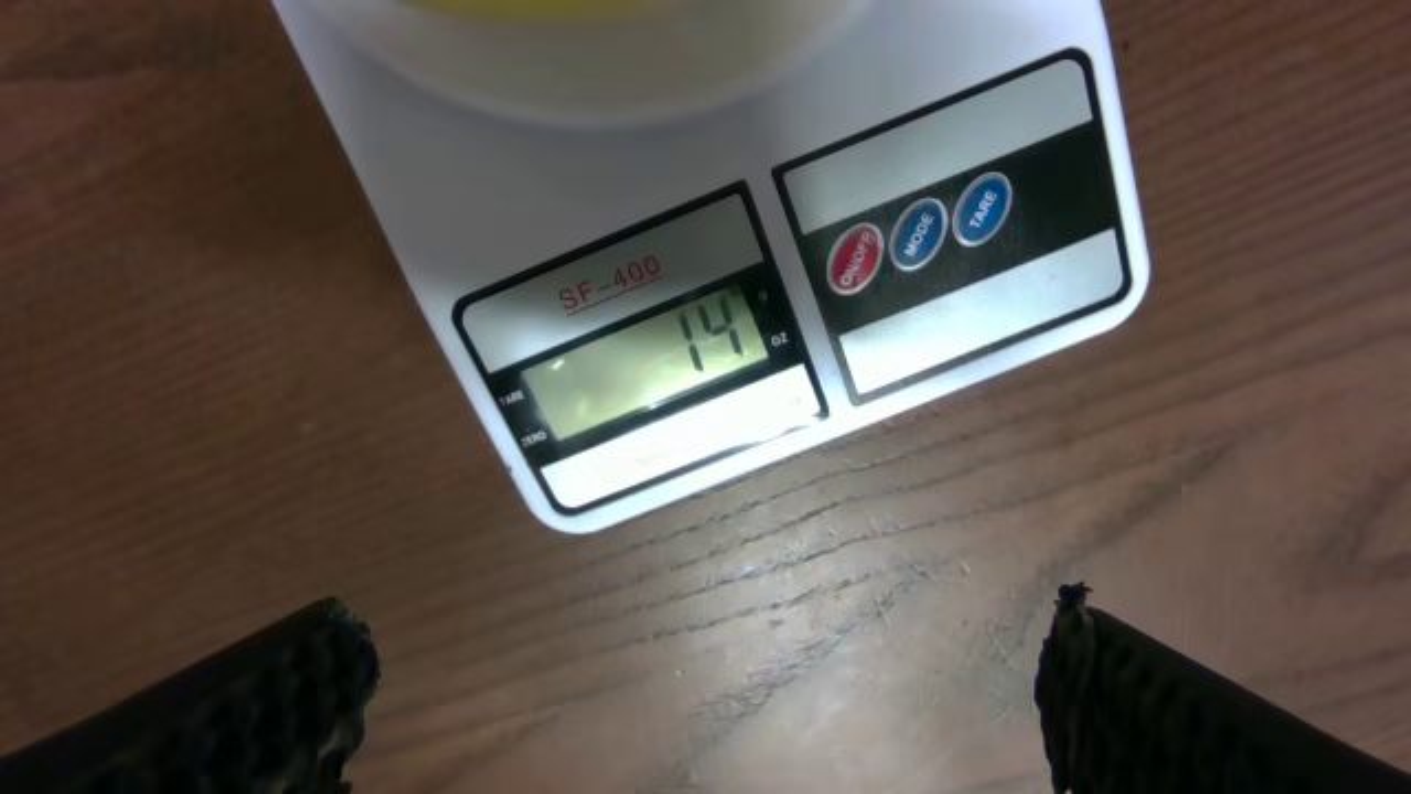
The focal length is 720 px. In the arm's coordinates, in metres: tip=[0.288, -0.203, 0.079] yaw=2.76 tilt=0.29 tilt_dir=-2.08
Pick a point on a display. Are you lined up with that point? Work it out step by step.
Display: at (697, 342)
Going straight down, the gripper lands at: (694, 488)
Error right in the image ≈ 0.000 m
Error up in the image ≈ 0.035 m
Image right, in the arm's axes = (cos(yaw), sin(yaw)) = (cos(2.76), sin(2.76)) = (-0.928, 0.372)
Image up, in the arm's axes = (-sin(yaw), cos(yaw)) = (-0.372, -0.928)
Move = error right * image right + error up * image up = 0.000 * (-0.928, 0.372) + 0.035 * (-0.372, -0.928) = (-0.013, -0.032) m
Target = tip + move = (0.288, -0.203) + (-0.013, -0.032) = (0.275, -0.235) m
Length of the move = sqrt((-0.013)^2 + (-0.032)^2) = 0.035 m
Lined up (within 0.02 m)? 0.035 >= 0.02, so no
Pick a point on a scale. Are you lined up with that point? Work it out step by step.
Scale: at (722, 272)
Going straight down, the gripper lands at: (694, 488)
Error right in the image ≈ 0.005 m
Error up in the image ≈ 0.049 m
Image right, in the arm's axes = (cos(yaw), sin(yaw)) = (cos(2.76), sin(2.76)) = (-0.928, 0.372)
Image up, in the arm's axes = (-sin(yaw), cos(yaw)) = (-0.372, -0.928)
Move = error right * image right + error up * image up = 0.005 * (-0.928, 0.372) + 0.049 * (-0.372, -0.928) = (-0.023, -0.044) m
Target = tip + move = (0.288, -0.203) + (-0.023, -0.044) = (0.265, -0.247) m
Length of the move = sqrt((-0.023)^2 + (-0.044)^2) = 0.050 m
Lined up (within 0.02 m)? 0.050 >= 0.02, so no
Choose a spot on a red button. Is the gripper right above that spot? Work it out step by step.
Red button: at (854, 256)
Going straight down, the gripper lands at: (694, 488)
Error right in the image ≈ 0.034 m
Error up in the image ≈ 0.053 m
Image right, in the arm's axes = (cos(yaw), sin(yaw)) = (cos(2.76), sin(2.76)) = (-0.928, 0.372)
Image up, in the arm's axes = (-sin(yaw), cos(yaw)) = (-0.372, -0.928)
Move = error right * image right + error up * image up = 0.034 * (-0.928, 0.372) + 0.053 * (-0.372, -0.928) = (-0.051, -0.037) m
Target = tip + move = (0.288, -0.203) + (-0.051, -0.037) = (0.237, -0.240) m
Length of the move = sqrt((-0.051)^2 + (-0.037)^2) = 0.063 m
Lined up (within 0.02 m)? 0.063 >= 0.02, so no
